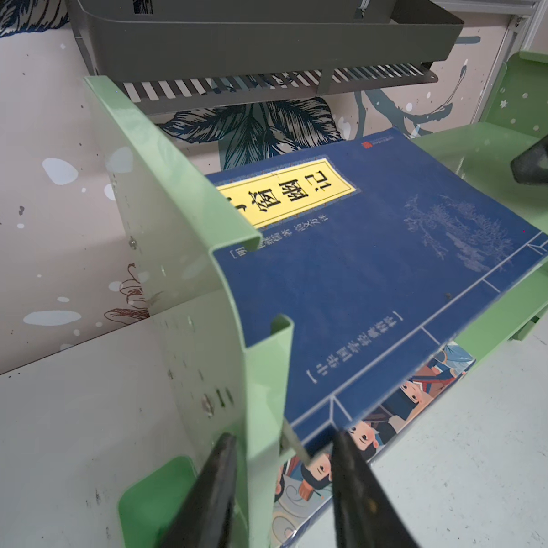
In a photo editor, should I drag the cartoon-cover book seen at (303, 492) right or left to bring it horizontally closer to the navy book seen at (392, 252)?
right
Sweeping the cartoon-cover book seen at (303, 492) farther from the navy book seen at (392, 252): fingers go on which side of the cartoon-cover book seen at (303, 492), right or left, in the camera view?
right
